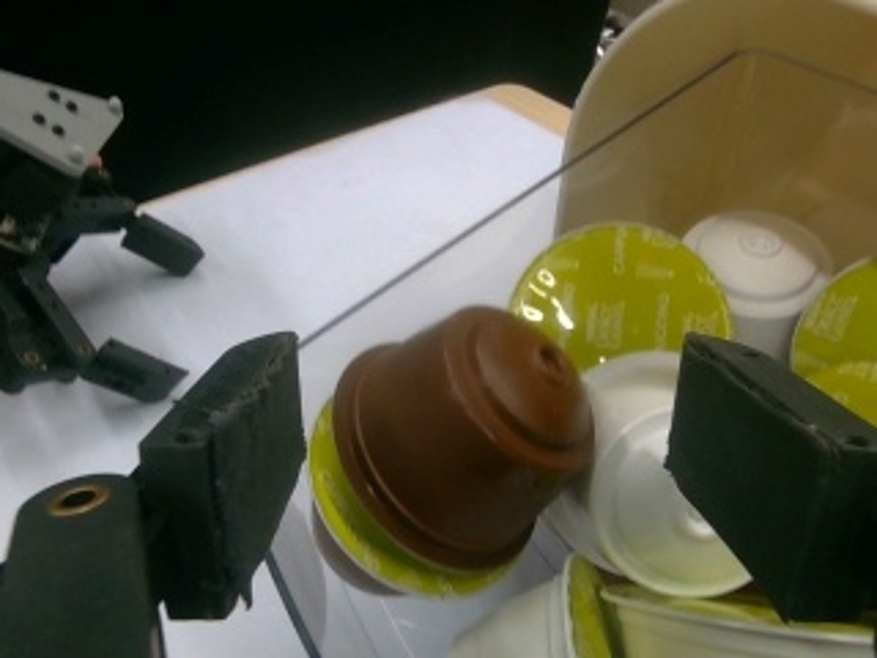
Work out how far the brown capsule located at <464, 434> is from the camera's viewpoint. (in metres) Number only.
0.097
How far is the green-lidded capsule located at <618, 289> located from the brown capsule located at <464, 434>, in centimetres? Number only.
6.3
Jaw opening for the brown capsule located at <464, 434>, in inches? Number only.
1.8
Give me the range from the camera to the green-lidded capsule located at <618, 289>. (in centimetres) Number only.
14.0
